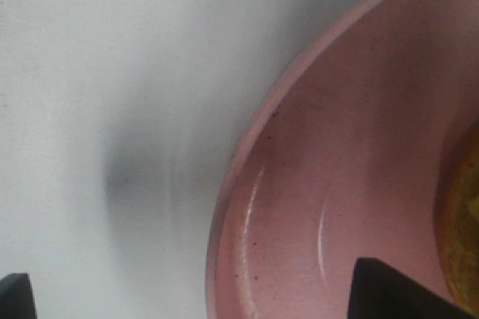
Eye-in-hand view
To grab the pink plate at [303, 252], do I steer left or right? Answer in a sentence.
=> The side of the gripper that the pink plate at [303, 252] is on is the right.
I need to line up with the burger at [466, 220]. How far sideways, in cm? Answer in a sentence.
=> In the left-right direction, the burger at [466, 220] is displaced from the claw by 9.7 centimeters right.
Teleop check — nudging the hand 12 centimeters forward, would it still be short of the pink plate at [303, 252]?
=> no
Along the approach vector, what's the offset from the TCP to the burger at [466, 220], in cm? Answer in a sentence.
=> Projected onto the approach axis, the distance from the fingertips to the burger at [466, 220] comes to 4.1 centimeters.
